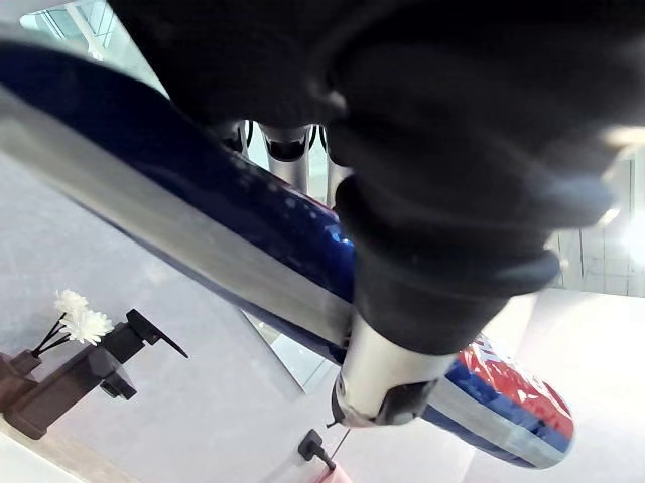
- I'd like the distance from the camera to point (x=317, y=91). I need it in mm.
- About 63 mm.
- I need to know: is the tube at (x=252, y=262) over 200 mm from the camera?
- no
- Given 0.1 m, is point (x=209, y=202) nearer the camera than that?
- yes
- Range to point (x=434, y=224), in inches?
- It's roughly 2.4 in from the lens.
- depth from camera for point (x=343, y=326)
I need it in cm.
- Estimated at 9.8 cm.
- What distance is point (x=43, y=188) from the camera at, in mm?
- That's 381 mm.
